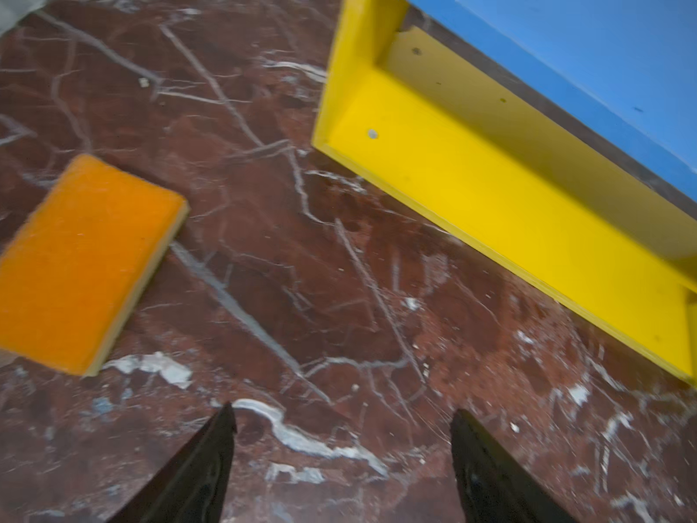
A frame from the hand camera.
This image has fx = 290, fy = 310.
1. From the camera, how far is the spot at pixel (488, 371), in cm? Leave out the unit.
25.0
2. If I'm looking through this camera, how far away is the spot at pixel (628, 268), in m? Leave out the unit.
0.318
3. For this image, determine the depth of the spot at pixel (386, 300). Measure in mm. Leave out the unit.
242
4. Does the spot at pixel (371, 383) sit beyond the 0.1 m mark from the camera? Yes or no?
Yes.
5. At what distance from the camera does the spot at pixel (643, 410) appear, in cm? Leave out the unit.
28.4
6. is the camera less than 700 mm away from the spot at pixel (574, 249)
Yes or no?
Yes.
